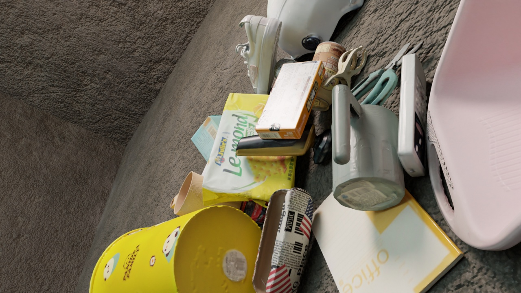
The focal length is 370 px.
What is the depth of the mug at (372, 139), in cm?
43.9
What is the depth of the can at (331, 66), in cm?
67.6
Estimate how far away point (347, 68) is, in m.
0.618
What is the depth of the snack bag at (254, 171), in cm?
68.9
